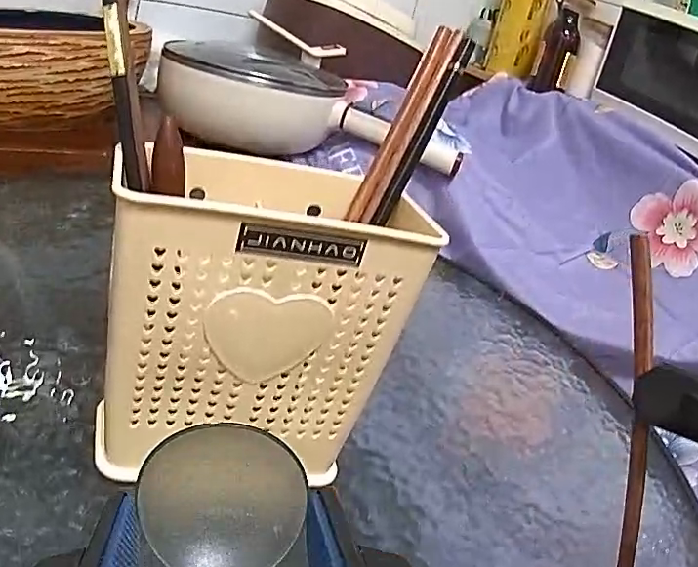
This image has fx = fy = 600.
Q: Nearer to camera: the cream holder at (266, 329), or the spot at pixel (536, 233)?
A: cream holder at (266, 329)
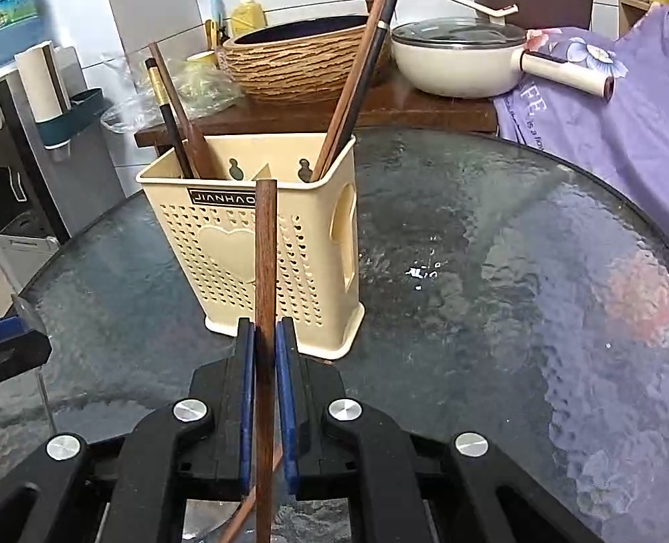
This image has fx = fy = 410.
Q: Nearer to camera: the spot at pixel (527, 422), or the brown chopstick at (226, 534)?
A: brown chopstick at (226, 534)
